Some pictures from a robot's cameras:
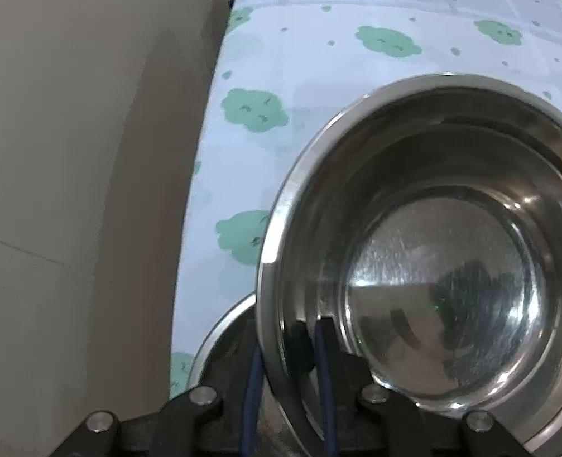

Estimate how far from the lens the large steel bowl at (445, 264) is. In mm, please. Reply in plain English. The distance from the camera to the large steel bowl at (445, 264) is 154 mm.
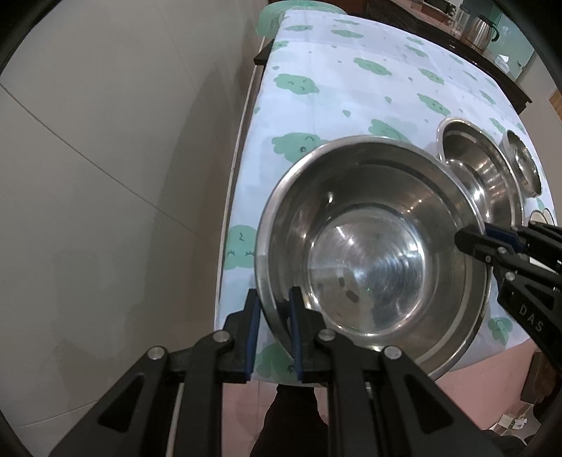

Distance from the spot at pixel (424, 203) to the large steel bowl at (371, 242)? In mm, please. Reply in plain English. The spot at pixel (424, 203) lies at a distance from the large steel bowl at (371, 242) of about 61 mm.
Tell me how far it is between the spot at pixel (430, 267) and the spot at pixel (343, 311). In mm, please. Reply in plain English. In the real scene, the spot at pixel (430, 267) and the spot at pixel (343, 311) are separated by 90 mm, point to point.
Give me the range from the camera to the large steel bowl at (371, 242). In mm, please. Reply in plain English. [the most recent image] By my estimate, the large steel bowl at (371, 242) is 170 mm from the camera.
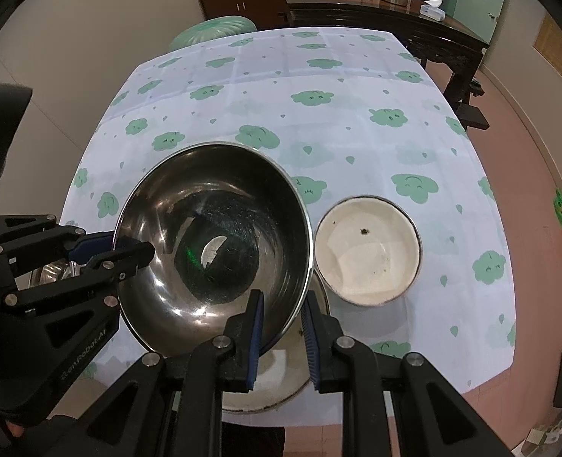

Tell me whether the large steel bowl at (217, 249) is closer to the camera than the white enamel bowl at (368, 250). Yes
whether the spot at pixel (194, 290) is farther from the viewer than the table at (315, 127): No
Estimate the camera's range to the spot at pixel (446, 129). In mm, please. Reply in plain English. In camera coordinates, the spot at pixel (446, 129) has a depth of 291 mm.
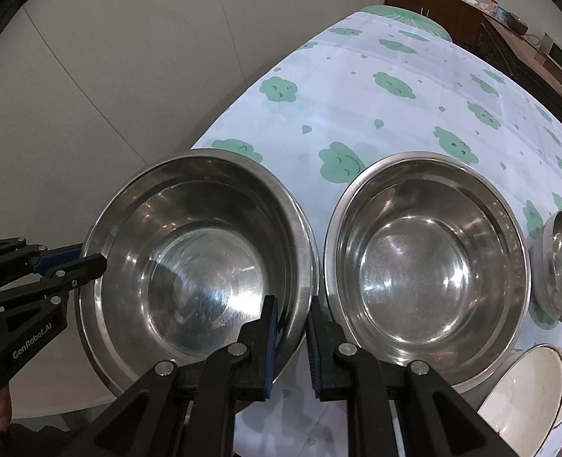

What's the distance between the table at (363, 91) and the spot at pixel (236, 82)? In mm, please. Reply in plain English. Straight-line distance, the table at (363, 91) to the spot at pixel (236, 82): 483 mm.
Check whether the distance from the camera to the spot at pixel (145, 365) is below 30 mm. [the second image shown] No
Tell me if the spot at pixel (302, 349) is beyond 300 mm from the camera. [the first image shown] No
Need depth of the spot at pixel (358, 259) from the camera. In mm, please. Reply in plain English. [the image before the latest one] Measured from the camera, the spot at pixel (358, 259) is 242 mm away.
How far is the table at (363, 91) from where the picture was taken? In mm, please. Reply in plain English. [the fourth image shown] The z-distance from the camera to the table at (363, 91) is 265 mm.
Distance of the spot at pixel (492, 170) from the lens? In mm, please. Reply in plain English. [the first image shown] The spot at pixel (492, 170) sits 145 mm from the camera.
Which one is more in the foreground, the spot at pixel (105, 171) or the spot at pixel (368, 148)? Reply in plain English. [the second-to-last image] In the comparison between the spot at pixel (105, 171) and the spot at pixel (368, 148), the closer to the camera is the spot at pixel (368, 148).
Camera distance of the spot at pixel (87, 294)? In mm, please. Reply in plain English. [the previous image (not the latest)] The camera depth at the spot at pixel (87, 294) is 80 mm.
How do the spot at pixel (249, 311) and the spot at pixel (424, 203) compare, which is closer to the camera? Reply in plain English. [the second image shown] When the spot at pixel (249, 311) and the spot at pixel (424, 203) are compared by distance to the camera, the closer is the spot at pixel (249, 311).
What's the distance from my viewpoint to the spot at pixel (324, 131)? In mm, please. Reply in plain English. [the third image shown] Looking through the camera, the spot at pixel (324, 131) is about 308 mm away.
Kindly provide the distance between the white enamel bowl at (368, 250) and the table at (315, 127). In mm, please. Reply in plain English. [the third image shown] Going straight from the white enamel bowl at (368, 250) to the table at (315, 127) covers 189 mm.
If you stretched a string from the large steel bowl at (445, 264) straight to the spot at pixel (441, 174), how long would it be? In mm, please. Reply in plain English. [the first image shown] The distance from the large steel bowl at (445, 264) to the spot at pixel (441, 174) is 44 mm.
